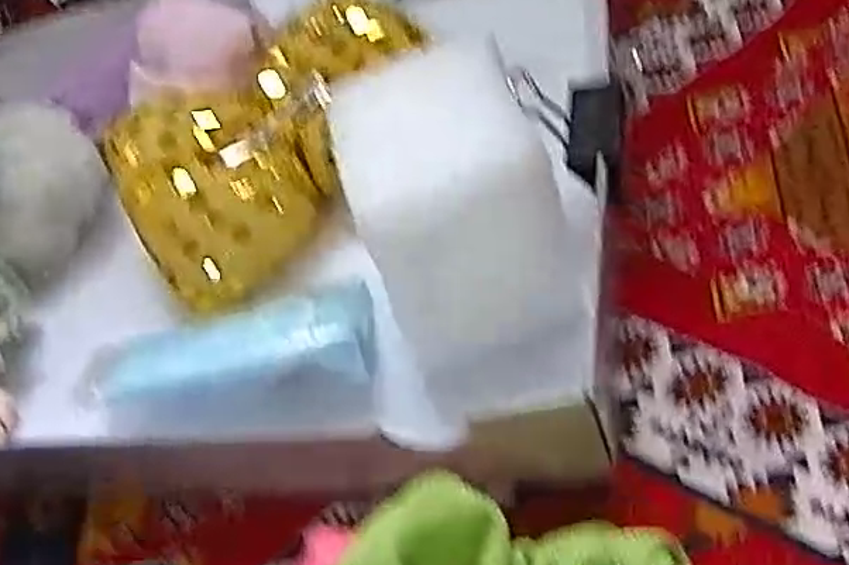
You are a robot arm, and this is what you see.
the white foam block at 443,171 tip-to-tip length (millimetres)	78
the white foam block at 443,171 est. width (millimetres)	48
